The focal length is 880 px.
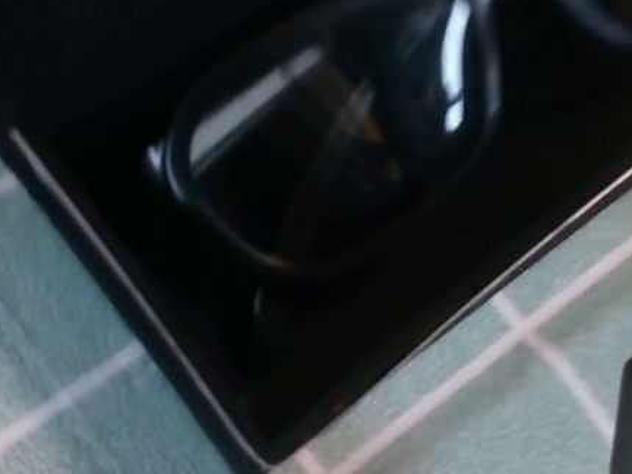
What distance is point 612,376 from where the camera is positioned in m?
0.161

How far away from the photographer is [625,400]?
111mm

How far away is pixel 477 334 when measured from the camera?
16.1cm

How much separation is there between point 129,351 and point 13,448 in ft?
0.079

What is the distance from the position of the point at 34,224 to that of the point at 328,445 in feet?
0.216

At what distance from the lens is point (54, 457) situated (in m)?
0.152

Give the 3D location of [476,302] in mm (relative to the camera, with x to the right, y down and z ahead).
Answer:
(29, 12, 161)

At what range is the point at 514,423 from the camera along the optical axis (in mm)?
158

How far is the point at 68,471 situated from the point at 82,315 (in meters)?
0.027

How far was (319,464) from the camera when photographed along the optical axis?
154 millimetres

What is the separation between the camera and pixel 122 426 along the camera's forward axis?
0.505 feet

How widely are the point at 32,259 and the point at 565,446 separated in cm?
10.1

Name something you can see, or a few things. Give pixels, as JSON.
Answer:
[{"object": "glasses", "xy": [379, 95]}, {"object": "case", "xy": [189, 359]}]

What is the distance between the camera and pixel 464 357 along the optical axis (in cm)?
16.0

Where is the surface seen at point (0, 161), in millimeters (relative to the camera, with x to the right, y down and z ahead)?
(-57, -14, 165)
